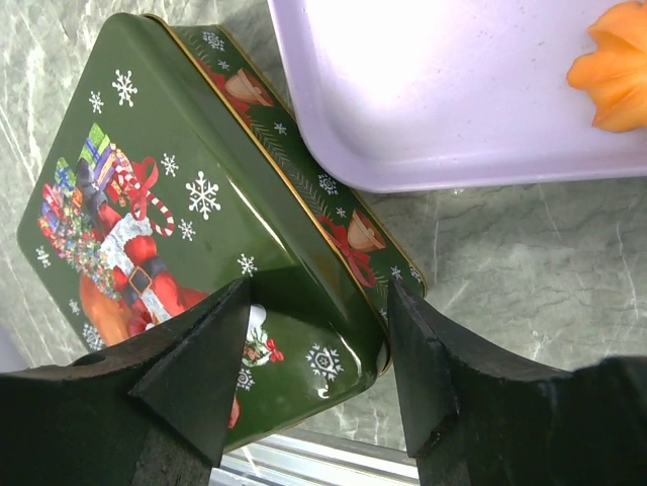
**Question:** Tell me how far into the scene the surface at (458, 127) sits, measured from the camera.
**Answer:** The surface at (458, 127) sits about 149mm away.

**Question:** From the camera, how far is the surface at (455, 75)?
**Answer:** Around 143mm.

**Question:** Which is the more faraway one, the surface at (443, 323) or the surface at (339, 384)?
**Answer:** The surface at (339, 384) is more distant.

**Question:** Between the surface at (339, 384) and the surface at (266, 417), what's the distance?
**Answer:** Close to 44mm.

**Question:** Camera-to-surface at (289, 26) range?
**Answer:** The surface at (289, 26) sits about 167mm away.

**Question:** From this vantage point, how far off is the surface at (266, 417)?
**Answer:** It's roughly 167mm from the lens.

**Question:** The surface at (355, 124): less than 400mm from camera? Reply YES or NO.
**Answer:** YES

